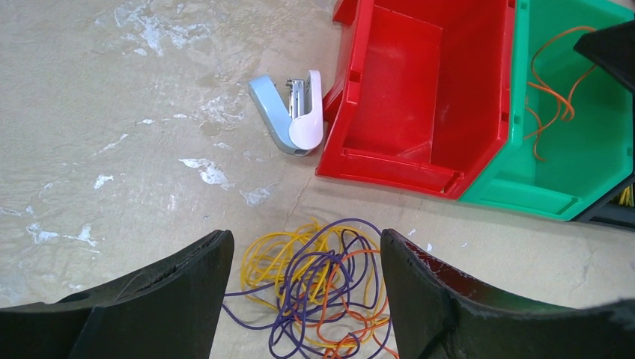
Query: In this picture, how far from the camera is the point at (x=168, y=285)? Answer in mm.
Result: 85mm
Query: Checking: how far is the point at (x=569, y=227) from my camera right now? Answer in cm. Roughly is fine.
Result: 33cm
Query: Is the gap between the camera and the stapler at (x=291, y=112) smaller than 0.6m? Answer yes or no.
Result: Yes
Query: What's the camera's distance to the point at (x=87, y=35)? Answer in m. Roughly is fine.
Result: 0.23m
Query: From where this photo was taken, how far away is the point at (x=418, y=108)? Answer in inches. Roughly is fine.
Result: 12in
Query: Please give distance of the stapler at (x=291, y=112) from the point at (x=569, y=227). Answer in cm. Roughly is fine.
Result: 31cm
